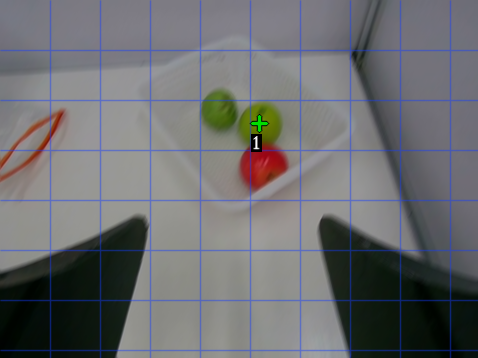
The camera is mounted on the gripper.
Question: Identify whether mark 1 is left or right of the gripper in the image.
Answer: right

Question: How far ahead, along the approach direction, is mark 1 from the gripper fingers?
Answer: 13.0 inches

